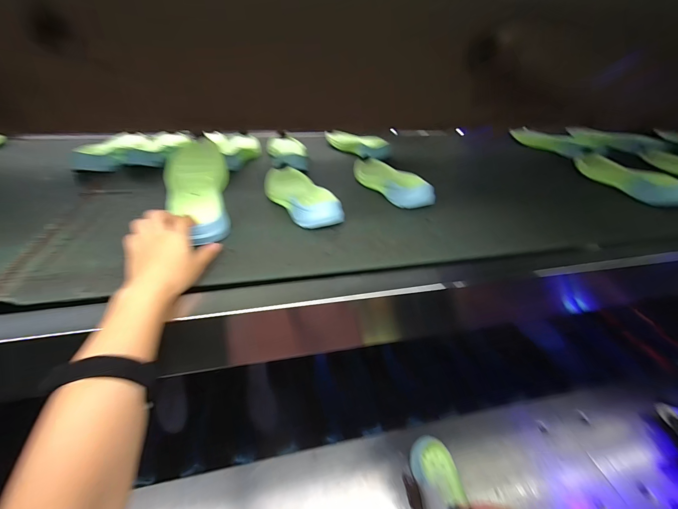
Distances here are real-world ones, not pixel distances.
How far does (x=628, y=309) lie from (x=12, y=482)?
1525 millimetres

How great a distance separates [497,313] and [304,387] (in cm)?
58.8

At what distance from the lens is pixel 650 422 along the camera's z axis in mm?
677

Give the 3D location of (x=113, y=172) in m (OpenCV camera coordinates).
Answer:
(-0.480, -0.175, 0.643)

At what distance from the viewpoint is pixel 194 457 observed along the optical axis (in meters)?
0.63

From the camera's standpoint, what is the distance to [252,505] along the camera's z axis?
52.8 cm

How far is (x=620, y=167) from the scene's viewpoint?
0.78 meters

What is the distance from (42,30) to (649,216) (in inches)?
50.19

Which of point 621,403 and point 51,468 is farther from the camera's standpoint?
point 621,403

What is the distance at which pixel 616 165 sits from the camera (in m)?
0.80

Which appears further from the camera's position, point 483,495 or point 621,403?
point 621,403

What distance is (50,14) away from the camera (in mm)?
415

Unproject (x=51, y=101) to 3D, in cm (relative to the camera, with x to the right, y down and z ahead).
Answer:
(-44.3, -23.5, 46.5)

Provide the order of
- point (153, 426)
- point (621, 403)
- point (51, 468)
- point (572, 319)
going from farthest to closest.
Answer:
point (572, 319) → point (621, 403) → point (153, 426) → point (51, 468)

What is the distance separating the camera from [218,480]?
55.0 centimetres

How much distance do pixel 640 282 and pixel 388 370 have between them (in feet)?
3.21

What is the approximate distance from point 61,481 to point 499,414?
774 mm

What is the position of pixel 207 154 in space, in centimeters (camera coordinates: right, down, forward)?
(-24.0, -18.3, 55.3)

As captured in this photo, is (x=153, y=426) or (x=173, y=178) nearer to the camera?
(x=173, y=178)

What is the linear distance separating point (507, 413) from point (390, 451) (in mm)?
300

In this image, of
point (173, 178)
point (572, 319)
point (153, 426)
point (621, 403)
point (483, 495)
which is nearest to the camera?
point (173, 178)

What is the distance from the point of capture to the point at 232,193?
23.49 inches

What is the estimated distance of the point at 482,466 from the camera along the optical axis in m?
0.60
